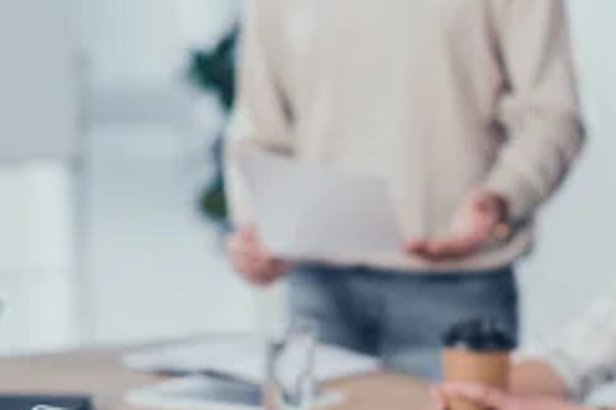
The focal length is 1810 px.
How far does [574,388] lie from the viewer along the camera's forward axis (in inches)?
102

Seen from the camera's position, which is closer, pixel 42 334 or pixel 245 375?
pixel 245 375

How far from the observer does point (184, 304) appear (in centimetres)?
512

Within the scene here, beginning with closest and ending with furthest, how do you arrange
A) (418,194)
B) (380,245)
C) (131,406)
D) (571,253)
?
(131,406) → (380,245) → (418,194) → (571,253)

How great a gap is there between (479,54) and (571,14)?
3.39 ft

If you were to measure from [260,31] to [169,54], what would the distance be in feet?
5.17

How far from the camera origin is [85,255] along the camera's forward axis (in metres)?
4.90

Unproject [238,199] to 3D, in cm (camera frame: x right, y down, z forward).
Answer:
(-13, -1, 337)

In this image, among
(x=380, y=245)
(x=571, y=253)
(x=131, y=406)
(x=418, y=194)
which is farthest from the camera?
(x=571, y=253)

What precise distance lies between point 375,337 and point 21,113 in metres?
1.48

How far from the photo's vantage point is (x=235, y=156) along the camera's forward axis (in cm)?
279

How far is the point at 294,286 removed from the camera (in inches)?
132

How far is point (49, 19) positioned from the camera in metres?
4.44

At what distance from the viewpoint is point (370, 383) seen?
2.58 metres

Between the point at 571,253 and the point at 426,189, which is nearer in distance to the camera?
the point at 426,189

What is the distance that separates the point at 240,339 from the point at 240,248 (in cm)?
24

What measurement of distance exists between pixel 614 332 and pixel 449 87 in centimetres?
80

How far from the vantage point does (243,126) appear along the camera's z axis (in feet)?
11.3

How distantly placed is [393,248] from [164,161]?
7.43ft

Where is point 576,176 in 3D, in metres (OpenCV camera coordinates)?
(0.63, -0.06, 4.28)

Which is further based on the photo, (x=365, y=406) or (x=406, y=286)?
(x=406, y=286)

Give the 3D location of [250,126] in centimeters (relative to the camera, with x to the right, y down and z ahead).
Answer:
(-11, -15, 345)

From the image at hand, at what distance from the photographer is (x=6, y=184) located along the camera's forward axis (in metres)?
4.76
